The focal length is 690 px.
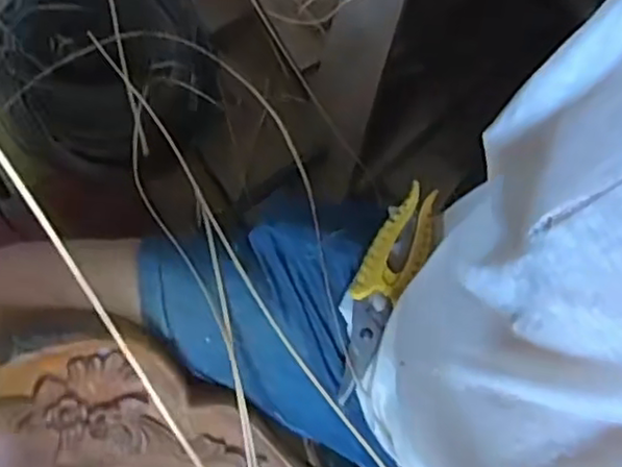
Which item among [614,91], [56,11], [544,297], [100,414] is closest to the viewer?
[614,91]

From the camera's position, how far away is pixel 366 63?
98.2cm

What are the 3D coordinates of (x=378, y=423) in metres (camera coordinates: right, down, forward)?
(0.050, 0.140, 0.507)

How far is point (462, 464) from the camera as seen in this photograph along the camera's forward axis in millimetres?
382

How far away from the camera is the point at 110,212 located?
1.012m

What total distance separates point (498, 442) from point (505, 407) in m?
0.019

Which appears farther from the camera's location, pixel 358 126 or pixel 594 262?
pixel 358 126

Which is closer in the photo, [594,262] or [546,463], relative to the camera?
[594,262]

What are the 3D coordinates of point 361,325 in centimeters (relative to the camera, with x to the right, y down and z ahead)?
(3.8, 7.0, 51.9)

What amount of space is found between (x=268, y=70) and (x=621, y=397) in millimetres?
840

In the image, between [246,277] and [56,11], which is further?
[56,11]

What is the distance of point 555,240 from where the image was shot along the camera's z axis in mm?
294

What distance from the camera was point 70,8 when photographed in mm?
913

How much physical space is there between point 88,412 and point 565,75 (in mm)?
383

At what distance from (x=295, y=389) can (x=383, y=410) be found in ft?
0.256

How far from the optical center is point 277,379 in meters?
0.543

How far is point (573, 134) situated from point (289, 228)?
28.7 centimetres

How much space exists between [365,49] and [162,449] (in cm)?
65.1

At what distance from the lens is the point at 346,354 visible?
519 mm

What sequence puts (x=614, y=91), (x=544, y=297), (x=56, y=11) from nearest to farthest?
1. (x=614, y=91)
2. (x=544, y=297)
3. (x=56, y=11)

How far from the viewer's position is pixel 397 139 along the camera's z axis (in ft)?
3.290

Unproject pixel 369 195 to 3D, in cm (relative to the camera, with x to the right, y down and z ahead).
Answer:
(8.3, -5.4, 97.7)

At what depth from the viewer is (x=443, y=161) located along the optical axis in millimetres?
997
